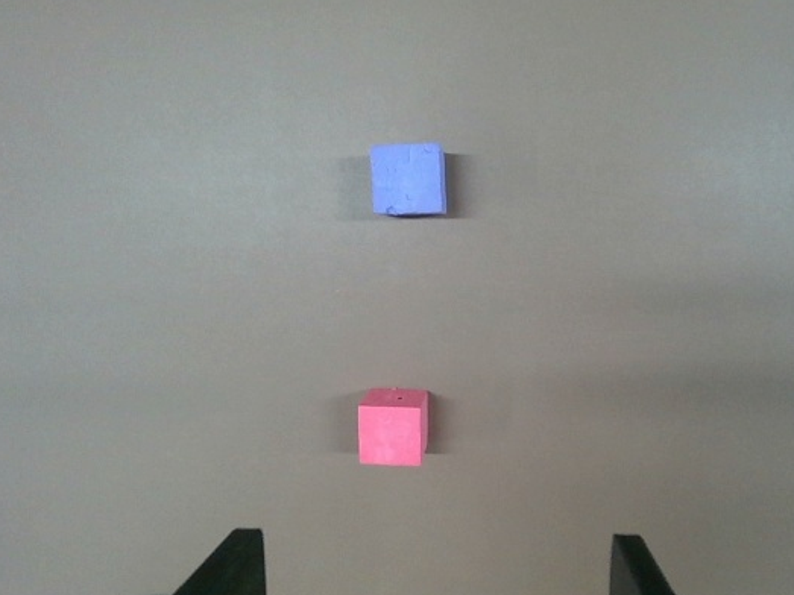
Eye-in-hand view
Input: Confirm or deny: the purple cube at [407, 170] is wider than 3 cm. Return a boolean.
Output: true
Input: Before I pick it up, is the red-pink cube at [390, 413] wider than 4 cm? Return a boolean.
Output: true
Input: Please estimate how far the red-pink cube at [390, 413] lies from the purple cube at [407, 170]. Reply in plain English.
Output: It's about 22.3 cm.
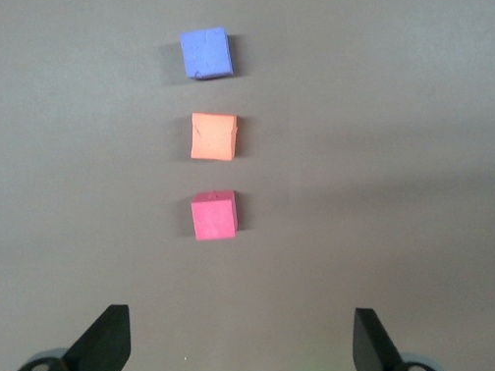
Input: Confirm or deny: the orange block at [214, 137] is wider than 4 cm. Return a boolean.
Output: true
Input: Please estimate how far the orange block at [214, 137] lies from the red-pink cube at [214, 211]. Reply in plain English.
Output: It's about 10.9 cm.
